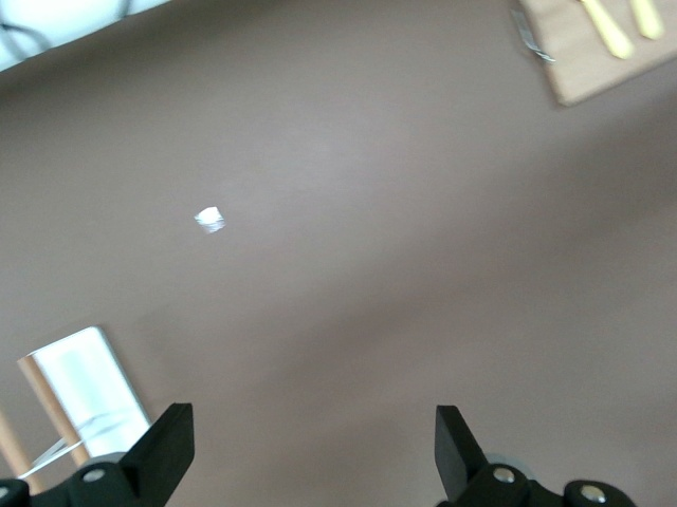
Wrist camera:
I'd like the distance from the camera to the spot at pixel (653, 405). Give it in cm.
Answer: 62.8
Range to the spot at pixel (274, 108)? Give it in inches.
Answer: 21.9
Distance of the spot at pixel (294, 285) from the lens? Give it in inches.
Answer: 22.9
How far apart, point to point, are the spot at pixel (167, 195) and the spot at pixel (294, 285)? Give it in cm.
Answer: 21.4
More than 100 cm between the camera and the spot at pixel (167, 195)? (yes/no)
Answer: No.
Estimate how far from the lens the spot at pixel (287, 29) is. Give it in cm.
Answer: 54.5
